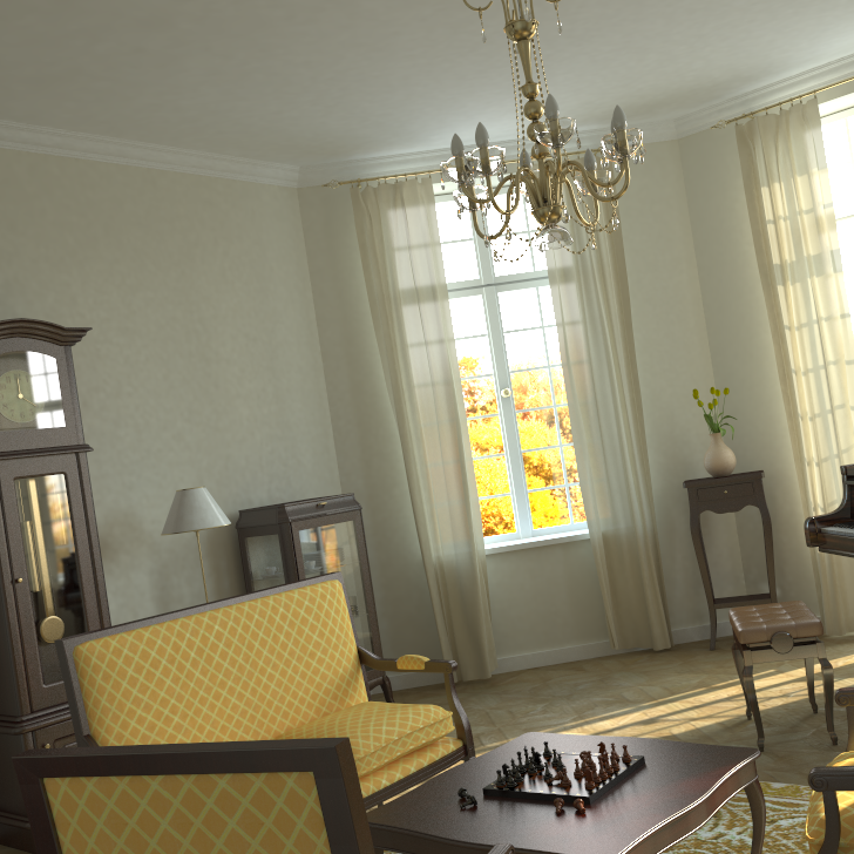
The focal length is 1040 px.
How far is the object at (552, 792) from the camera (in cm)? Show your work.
Opposite edges: (482, 790), (645, 765)
Actual span ≈ 49.7 cm
Span in the image = √((645 - 482)² + (790 - 765)²) = 165 px
Distance from the camera = focal length · actual span / span in the image = 1040 · 49.7 / 165 = 313.3 cm
